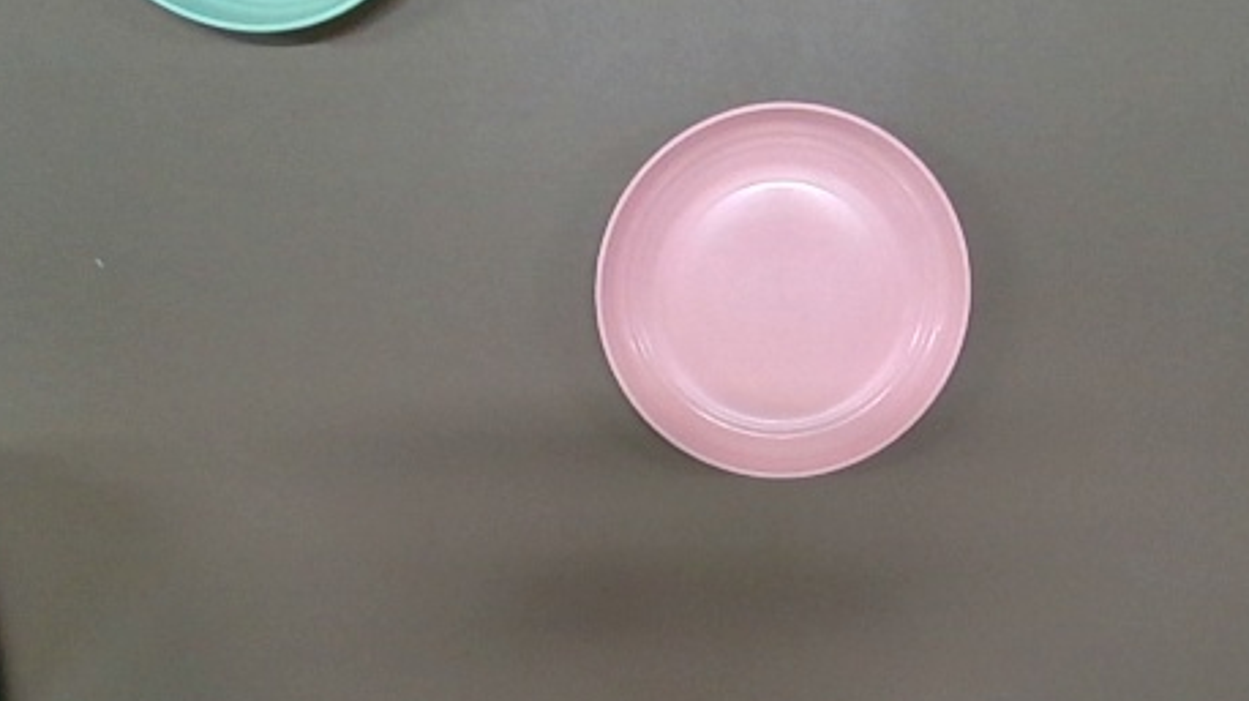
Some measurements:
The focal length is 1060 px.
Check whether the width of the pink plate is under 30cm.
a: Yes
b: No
a: Yes
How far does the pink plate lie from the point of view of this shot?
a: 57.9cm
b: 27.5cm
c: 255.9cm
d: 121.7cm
a: 57.9cm
